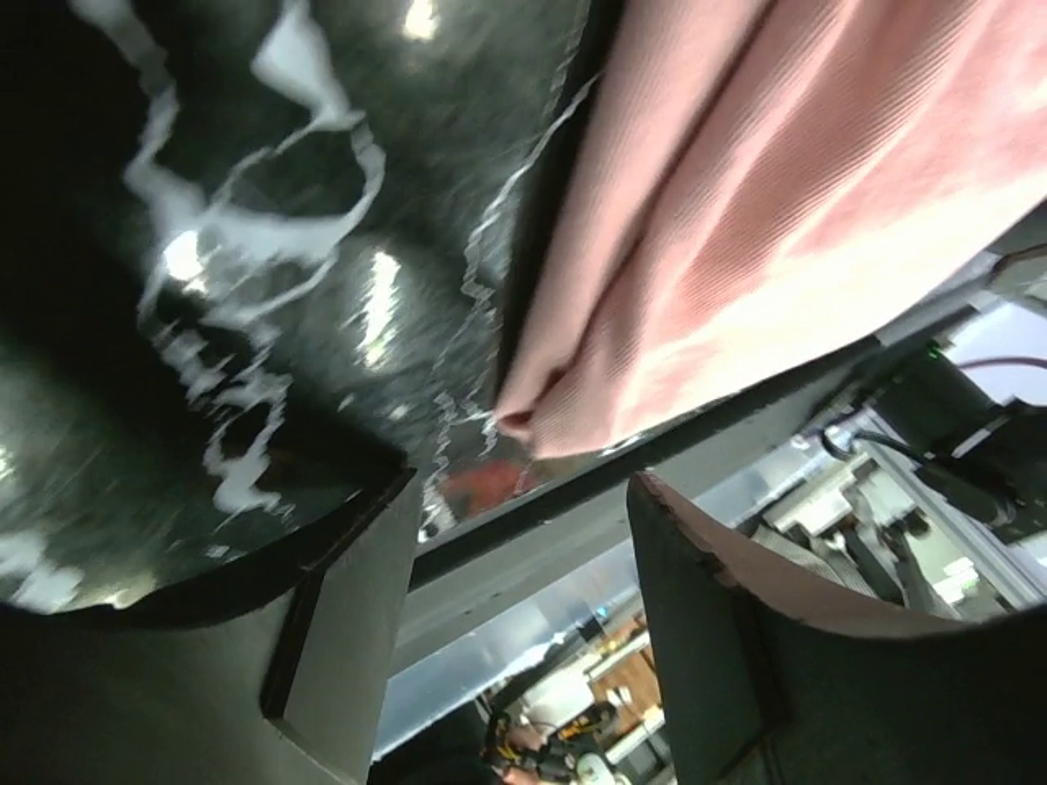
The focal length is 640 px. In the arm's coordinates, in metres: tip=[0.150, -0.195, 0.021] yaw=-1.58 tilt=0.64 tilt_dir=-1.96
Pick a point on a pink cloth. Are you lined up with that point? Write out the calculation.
Pink cloth: pixel (794, 162)
Spot straight below the gripper: (481, 430)
Offset right in the image ≈ 0.050 m
Offset up in the image ≈ 0.071 m
Image right, in the arm's axes = (cos(yaw), sin(yaw)) = (cos(-1.58), sin(-1.58)) = (-0.009, -1.000)
Image up, in the arm's axes = (-sin(yaw), cos(yaw)) = (1.000, -0.009)
Move = offset right · image right + offset up · image up = 0.050 · (-0.009, -1.000) + 0.071 · (1.000, -0.009) = (0.071, -0.051) m
New position = tip + move = (0.150, -0.195) + (0.071, -0.051) = (0.221, -0.246) m
Length of the move = √(0.071² + (-0.051)²) = 0.087 m
Lined up (within 0.02 m)? 0.087 ≥ 0.02, so no
